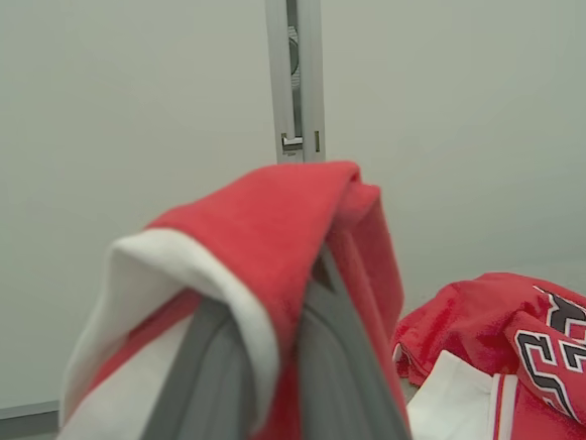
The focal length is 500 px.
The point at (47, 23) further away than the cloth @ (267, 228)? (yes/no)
yes
